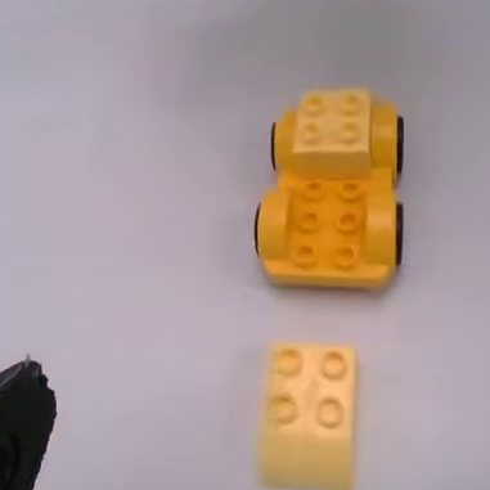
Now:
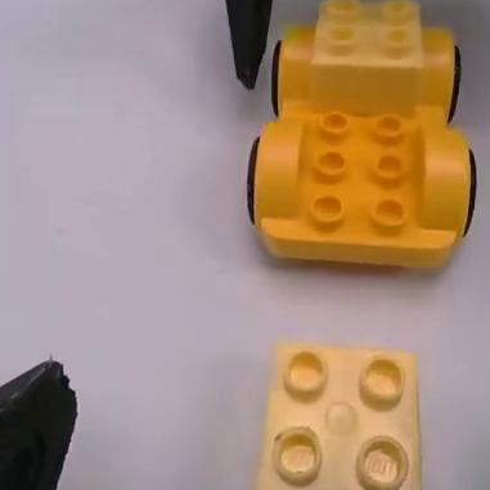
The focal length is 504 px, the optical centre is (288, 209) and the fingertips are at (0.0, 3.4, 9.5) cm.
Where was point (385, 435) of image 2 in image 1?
[333, 395]
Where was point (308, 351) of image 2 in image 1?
[289, 348]
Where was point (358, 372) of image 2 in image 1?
[319, 359]
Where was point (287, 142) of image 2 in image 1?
[279, 207]
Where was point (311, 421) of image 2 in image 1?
[291, 388]
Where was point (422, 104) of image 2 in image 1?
[375, 168]
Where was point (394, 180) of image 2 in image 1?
[349, 231]
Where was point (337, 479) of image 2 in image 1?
[304, 420]
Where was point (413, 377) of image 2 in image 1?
[352, 362]
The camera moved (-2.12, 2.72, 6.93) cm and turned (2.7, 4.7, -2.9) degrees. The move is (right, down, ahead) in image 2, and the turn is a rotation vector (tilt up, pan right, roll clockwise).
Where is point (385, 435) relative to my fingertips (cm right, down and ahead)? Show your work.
Match in image 1: (333, 395)
Lens distortion: small
With the camera's turn undone = (333, 395) rotated by (-2.7, -4.7, 2.9) degrees = (282, 423)
Parallax in x = 282 − 385 = -103 px
Pixels from centre = 282 − 288 = -6 px
Depth = (focal length × move right − pixels from centre × move ahead) ÷ parallax = (504 × (-2.12) − (-6) × 6.93) ÷ (-103) = (-1068.48 − (-41.58)) ÷ (-103) = -1026.9 ÷ (-103) = 10.0 cm
Right of the camera = (x − centre x) × depth ÷ focal length = (385 − 288) × 10.0 ÷ 504 = 1.9 cm
Down from the camera = (y − centre y) × depth ÷ focal length = (435 − 209) × 10.0 ÷ 504 = 4.5 cm
Offset = (right, down, depth) − fingertips = (1.9, 4.5, 10.0) − (0.0, 3.4, 9.5) = (1.9, 1.1, 0.5) cm
Between the fingers? maybe
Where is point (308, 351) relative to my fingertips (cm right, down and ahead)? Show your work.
Match in image 1: (289, 348)
Lens distortion: small
With the camera's turn undone = (289, 348) rotated by (-2.7, -4.7, 2.9) degrees = (240, 373)
Parallax in x = 240 − 308 = -68 px
Pixels from centre = 240 − 288 = -48 px
Depth = (focal length × move right − pixels from centre × move ahead) ÷ parallax = (504 × (-2.12) − (-48) × 6.93) ÷ (-68) = (-1068.48 − (-332.64)) ÷ (-68) = -735.84 ÷ (-68) = 10.8 cm
Right of the camera = (x − centre x) × depth ÷ focal length = (308 − 288) × 10.8 ÷ 504 = 0.4 cm
Down from the camera = (y − centre y) × depth ÷ focal length = (351 − 209) × 10.8 ÷ 504 = 3.0 cm
Offset = (right, down, depth) − fingertips = (0.4, 3.0, 10.8) − (0.0, 3.4, 9.5) = (0.4, -0.4, 1.3) cm
Between the fingers? maybe
